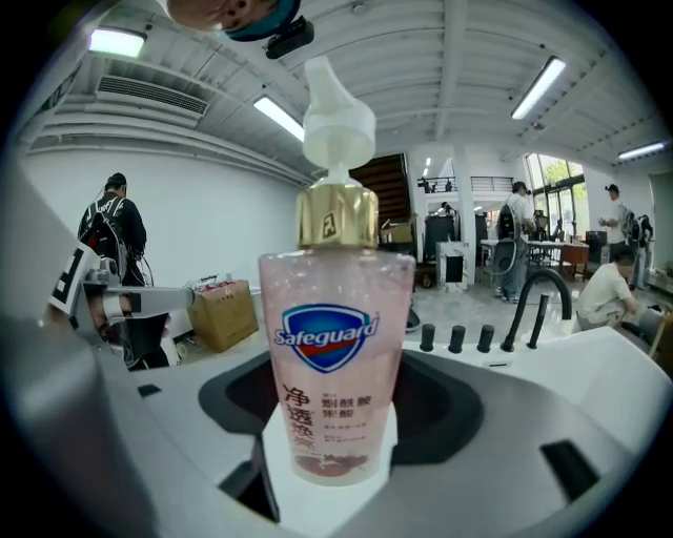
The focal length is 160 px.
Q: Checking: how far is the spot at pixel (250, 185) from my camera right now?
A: Roughly 97.7 in.
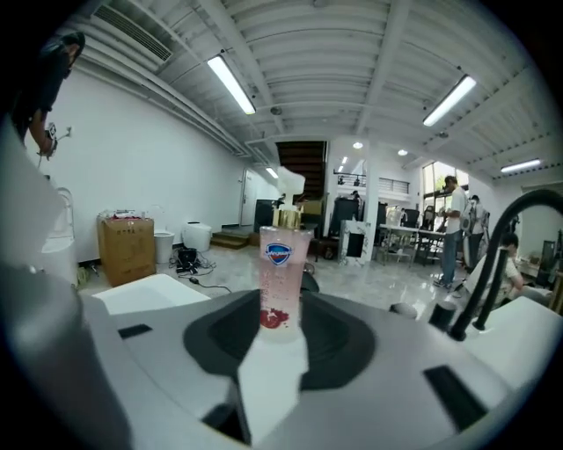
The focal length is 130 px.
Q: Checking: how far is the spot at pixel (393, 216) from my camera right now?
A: Roughly 98.6 in.
